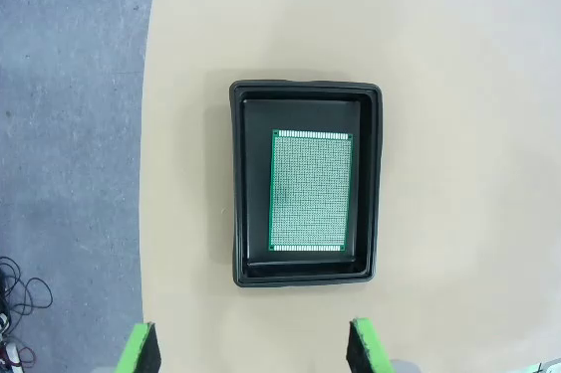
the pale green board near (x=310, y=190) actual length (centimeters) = 12.0
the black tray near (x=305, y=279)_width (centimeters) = 13.3
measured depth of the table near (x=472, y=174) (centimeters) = 35.2
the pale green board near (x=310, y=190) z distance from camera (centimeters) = 34.9
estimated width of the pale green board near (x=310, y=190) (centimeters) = 8.0
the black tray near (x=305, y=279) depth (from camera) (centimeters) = 33.9
